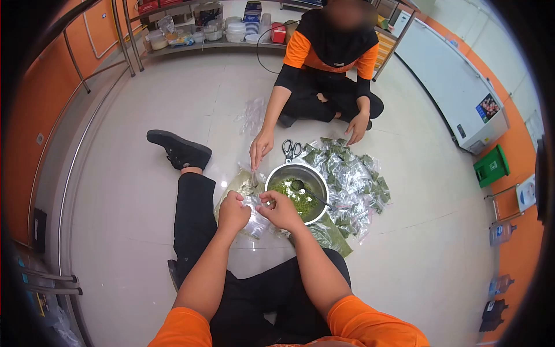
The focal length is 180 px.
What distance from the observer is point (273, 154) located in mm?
739

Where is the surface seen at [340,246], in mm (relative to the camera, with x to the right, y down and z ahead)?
(228, 239, 585)

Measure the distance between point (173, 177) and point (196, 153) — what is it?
0.13 metres

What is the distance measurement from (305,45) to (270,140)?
1.351ft

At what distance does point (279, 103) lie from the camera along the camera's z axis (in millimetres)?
608

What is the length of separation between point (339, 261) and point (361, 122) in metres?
0.53

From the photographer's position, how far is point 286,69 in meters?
0.60

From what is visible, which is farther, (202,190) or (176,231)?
(202,190)

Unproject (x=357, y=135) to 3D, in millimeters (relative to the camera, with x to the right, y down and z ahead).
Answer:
(331, -181, 671)

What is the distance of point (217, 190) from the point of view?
643 millimetres

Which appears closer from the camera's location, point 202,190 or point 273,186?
point 202,190

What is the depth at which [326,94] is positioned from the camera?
770 millimetres

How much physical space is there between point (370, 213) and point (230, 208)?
582 millimetres

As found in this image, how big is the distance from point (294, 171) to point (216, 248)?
42.3 cm

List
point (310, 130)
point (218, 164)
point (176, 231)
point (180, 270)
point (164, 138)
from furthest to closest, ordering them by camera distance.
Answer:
point (310, 130)
point (218, 164)
point (164, 138)
point (176, 231)
point (180, 270)

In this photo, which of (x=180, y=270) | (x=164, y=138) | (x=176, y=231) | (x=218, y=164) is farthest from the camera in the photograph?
(x=218, y=164)

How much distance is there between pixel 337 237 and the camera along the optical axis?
60.0cm

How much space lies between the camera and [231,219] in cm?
42.4

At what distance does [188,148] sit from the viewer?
594mm

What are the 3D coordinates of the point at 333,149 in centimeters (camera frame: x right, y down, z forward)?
(25.0, -13.8, 77.1)

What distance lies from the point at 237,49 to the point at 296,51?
641mm

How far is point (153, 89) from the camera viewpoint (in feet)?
2.45

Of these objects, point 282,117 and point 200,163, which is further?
point 282,117
